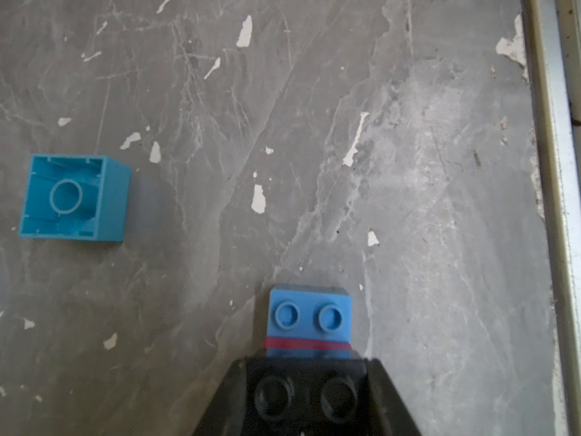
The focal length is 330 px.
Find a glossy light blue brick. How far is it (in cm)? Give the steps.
Location: (77, 186)
Edges: (72, 239), (77, 155)
Span in pixels = √((77 - 72)² + (239 - 155)²) = 84 px
True span ≈ 3.2 cm
Depth = focal length × true span / span in pixels = 330 × 3.2 / 84 = 12.6 cm
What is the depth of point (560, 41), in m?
0.16
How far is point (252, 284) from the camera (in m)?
0.14
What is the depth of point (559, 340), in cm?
14.0
